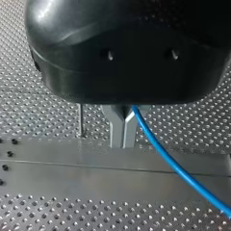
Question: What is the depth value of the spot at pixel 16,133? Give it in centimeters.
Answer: Around 57.9 cm.

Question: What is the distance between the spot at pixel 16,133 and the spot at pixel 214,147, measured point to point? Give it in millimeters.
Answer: My estimate is 396 mm.

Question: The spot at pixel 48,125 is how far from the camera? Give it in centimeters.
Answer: 59.8 cm from the camera.

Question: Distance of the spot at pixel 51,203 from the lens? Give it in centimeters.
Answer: 48.1 cm, roughly.

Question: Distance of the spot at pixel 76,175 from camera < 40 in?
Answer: Yes.

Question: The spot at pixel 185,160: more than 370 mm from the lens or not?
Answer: Yes.

